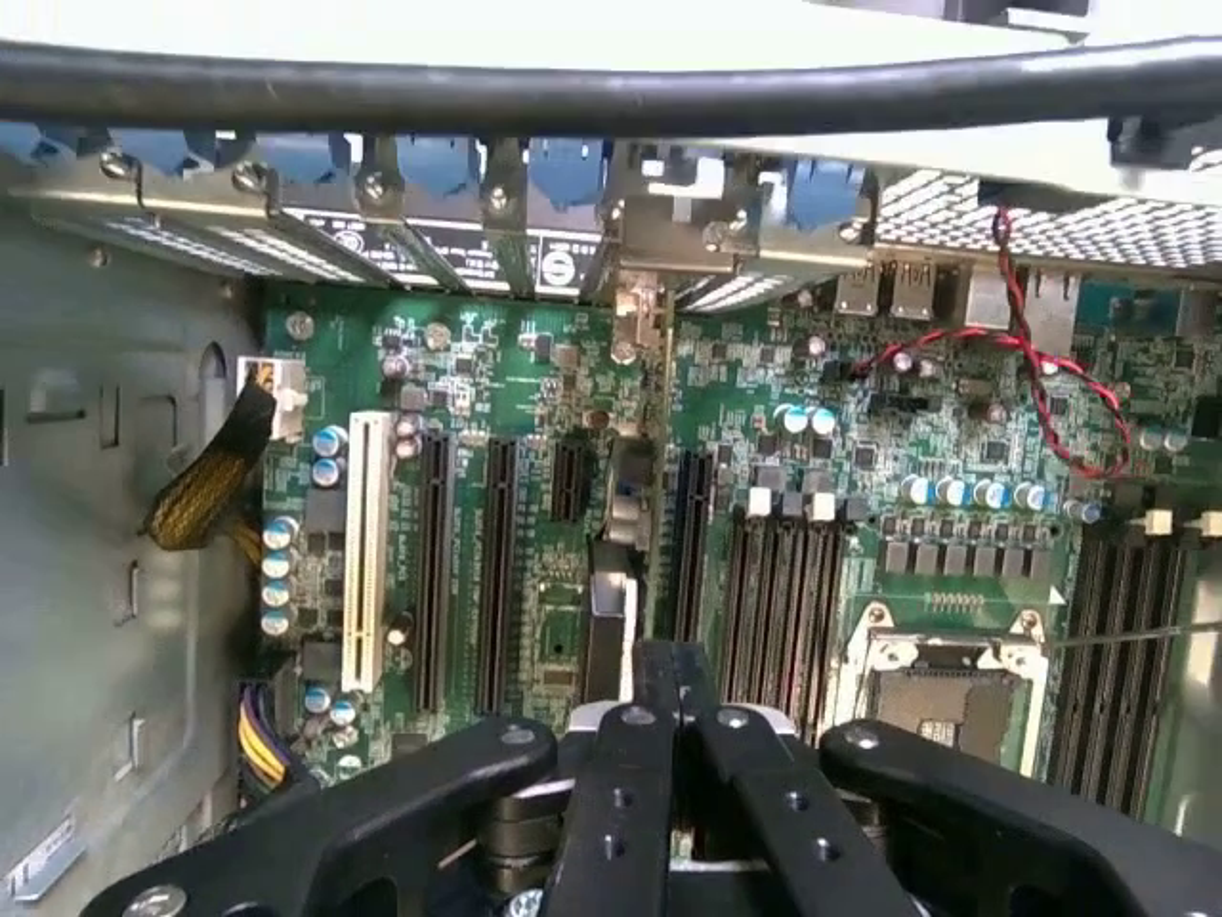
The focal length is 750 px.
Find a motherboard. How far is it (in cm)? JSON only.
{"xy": [516, 488], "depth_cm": 23.7}
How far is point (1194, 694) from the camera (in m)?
0.267
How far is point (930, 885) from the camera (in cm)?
9.9
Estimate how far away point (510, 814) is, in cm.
9.9
